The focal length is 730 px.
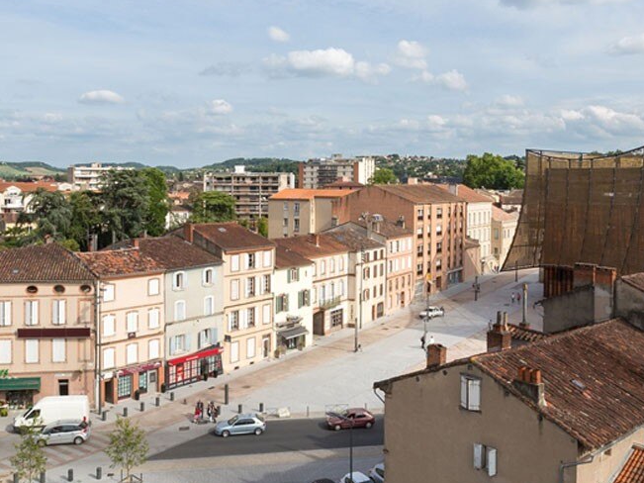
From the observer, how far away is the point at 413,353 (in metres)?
62.0

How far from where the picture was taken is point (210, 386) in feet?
175

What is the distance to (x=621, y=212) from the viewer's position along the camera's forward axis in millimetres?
67625

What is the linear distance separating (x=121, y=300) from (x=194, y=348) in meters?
7.92

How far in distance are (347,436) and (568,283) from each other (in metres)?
41.5

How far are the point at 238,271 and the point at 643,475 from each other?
39828mm

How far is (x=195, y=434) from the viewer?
4293 cm

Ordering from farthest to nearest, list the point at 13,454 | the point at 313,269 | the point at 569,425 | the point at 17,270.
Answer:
the point at 313,269 → the point at 17,270 → the point at 13,454 → the point at 569,425

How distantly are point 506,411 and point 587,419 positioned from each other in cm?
230

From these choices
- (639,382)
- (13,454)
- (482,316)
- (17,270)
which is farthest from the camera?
(482,316)

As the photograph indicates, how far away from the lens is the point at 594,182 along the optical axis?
236 ft

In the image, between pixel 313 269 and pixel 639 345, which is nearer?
pixel 639 345

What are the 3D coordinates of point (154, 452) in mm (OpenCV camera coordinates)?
(-9110, 11535, 39737)

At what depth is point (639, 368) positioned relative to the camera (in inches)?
1016

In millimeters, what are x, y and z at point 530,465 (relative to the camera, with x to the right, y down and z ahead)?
(6074, 6524, 21045)

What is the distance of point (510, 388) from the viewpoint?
21479 mm

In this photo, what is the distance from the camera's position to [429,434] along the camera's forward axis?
24.1 meters

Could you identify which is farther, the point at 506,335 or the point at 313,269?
the point at 313,269

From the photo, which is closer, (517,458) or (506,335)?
(517,458)

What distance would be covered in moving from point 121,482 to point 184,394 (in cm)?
1830

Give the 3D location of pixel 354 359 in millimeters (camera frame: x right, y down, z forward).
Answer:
(2737, 9888, 60545)

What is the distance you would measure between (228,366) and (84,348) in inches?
505

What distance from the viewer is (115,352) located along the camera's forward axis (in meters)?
48.7
